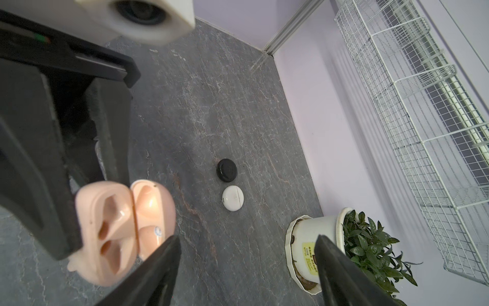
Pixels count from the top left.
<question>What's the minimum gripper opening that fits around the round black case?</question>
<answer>0.050 m</answer>
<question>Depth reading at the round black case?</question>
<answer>0.382 m</answer>
